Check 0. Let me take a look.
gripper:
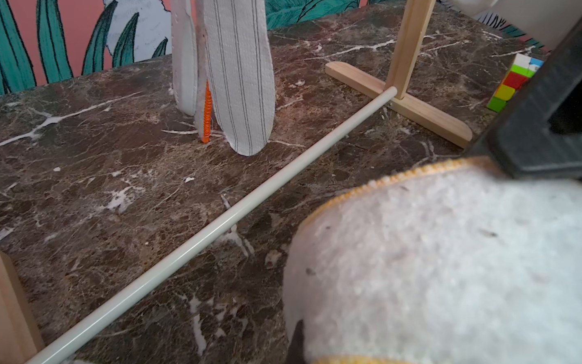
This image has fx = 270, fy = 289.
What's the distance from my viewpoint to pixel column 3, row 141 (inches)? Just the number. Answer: 13.1
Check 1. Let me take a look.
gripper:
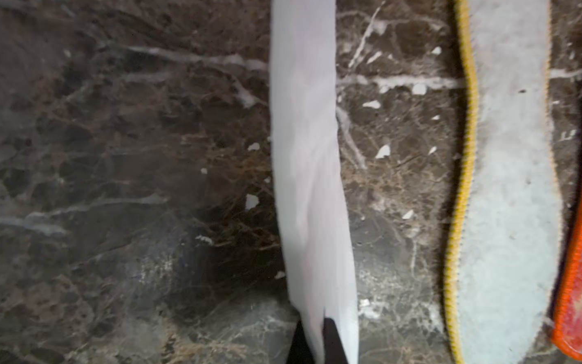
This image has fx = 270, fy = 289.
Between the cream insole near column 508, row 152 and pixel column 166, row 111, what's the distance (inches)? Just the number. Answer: 6.6
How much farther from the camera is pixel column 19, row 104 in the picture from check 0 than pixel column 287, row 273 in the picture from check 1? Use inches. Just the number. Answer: 9.7
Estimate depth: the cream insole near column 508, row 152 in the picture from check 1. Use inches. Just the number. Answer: 5.3
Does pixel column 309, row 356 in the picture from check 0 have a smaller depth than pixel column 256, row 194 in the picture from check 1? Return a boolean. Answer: True
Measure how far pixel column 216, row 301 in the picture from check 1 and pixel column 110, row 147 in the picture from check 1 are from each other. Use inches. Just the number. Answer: 3.0
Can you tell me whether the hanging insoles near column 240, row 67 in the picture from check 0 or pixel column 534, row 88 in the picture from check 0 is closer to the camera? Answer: pixel column 534, row 88 in the picture from check 0
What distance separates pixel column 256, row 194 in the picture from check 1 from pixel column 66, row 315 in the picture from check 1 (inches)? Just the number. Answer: 3.5
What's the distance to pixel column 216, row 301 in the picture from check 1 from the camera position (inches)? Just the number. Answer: 5.2
